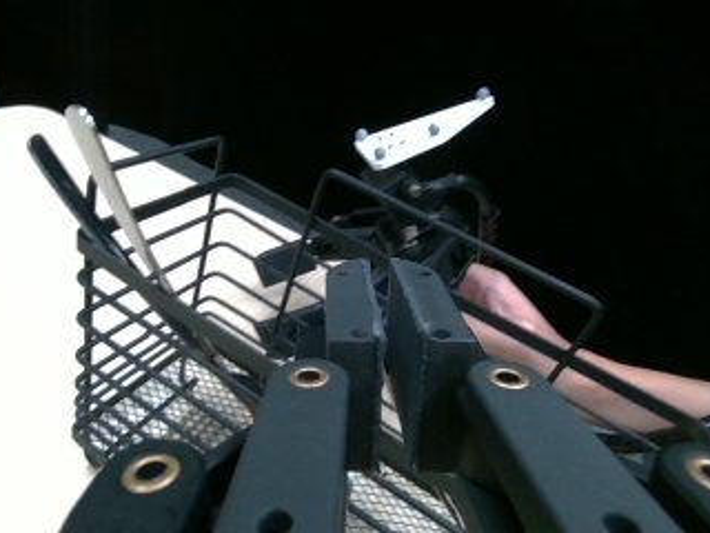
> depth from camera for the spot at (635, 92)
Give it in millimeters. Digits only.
963
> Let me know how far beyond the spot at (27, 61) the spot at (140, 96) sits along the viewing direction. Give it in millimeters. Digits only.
268
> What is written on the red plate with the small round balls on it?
The plate is white, not red, and no writing is visible on it.
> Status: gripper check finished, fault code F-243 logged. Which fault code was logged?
F-243
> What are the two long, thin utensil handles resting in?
They are resting in the black wire basket.
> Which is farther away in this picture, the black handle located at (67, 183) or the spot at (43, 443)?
spot at (43, 443)
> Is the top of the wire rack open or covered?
Open at the top
